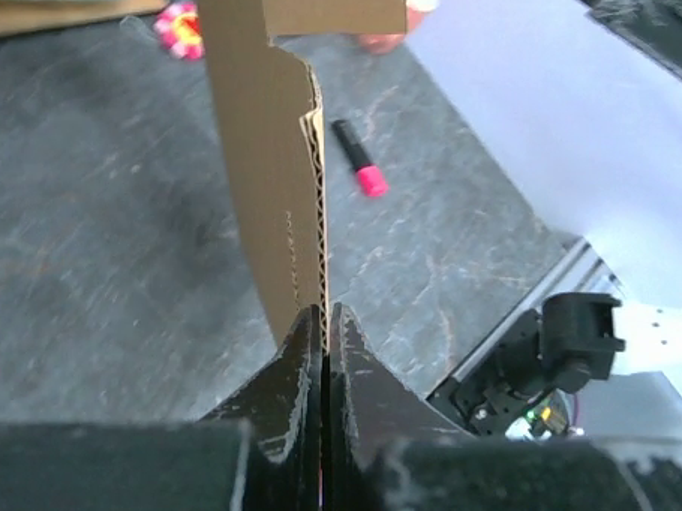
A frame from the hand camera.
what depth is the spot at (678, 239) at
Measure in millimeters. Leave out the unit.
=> 797
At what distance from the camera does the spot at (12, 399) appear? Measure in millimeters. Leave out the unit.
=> 428
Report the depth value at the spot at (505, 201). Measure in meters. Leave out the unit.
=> 0.834
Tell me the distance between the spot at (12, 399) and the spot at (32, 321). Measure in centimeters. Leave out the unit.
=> 6.1
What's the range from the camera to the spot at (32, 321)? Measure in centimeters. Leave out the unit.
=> 45.6
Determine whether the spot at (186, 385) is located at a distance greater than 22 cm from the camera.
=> yes
